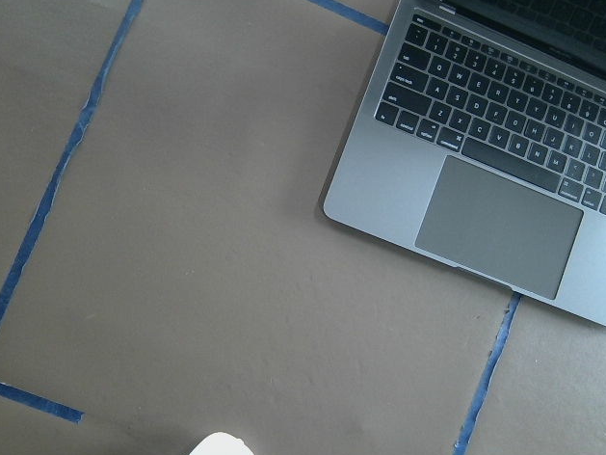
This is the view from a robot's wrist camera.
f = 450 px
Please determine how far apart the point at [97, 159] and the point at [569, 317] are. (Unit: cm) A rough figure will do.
about 43 centimeters
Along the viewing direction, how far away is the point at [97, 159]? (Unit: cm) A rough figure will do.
about 36 centimeters
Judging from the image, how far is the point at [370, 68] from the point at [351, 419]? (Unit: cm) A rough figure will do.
about 30 centimeters
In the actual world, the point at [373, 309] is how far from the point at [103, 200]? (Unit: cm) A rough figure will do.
about 24 centimeters
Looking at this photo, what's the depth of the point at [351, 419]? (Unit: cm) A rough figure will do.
about 38 centimeters
